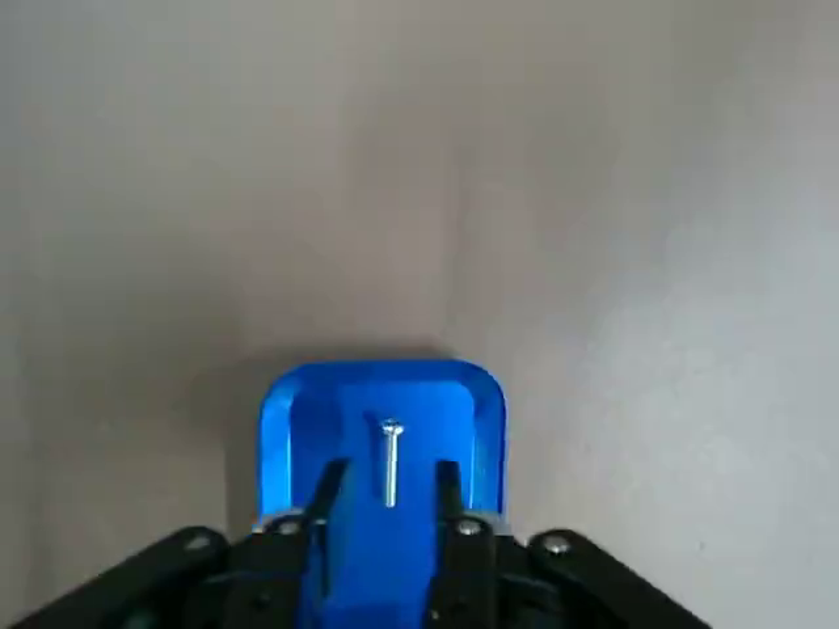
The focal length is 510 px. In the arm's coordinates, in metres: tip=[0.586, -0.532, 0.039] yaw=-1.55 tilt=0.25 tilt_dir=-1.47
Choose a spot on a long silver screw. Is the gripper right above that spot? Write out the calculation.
Long silver screw: pixel (390, 463)
Spot straight below the gripper: (384, 462)
Offset right in the picture ≈ 0.002 m
Offset up in the picture ≈ -0.001 m
Picture right, in the arm's axes = (cos(yaw), sin(yaw)) = (cos(-1.55), sin(-1.55)) = (0.021, -1.000)
Picture up, in the arm's axes = (-sin(yaw), cos(yaw)) = (1.000, 0.021)
Move = offset right × picture right + offset up × picture up = 0.002 × (0.021, -1.000) + (-0.001) × (1.000, 0.021) = (-0.001, -0.002) m
Goal = tip + move = (0.586, -0.532) + (-0.001, -0.002) = (0.585, -0.534) m
Length of the move = √((-0.001)² + (-0.002)²) = 0.002 m
Lined up (within 0.02 m)? 0.002 < 0.02, so yes
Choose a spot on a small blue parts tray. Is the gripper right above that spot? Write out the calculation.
Small blue parts tray: pixel (379, 408)
Spot straight below the gripper: (384, 462)
Offset right in the picture ≈ -0.002 m
Offset up in the picture ≈ 0.018 m
Picture right, in the arm's axes = (cos(yaw), sin(yaw)) = (cos(-1.55), sin(-1.55)) = (0.021, -1.000)
Picture up, in the arm's axes = (-sin(yaw), cos(yaw)) = (1.000, 0.021)
Move = offset right × picture right + offset up × picture up = -0.002 × (0.021, -1.000) + 0.018 × (1.000, 0.021) = (0.018, 0.002) m
Goal = tip + move = (0.586, -0.532) + (0.018, 0.002) = (0.604, -0.530) m
Length of the move = √(0.018² + 0.002²) = 0.018 m
Lined up (within 0.02 m)? 0.018 < 0.02, so yes
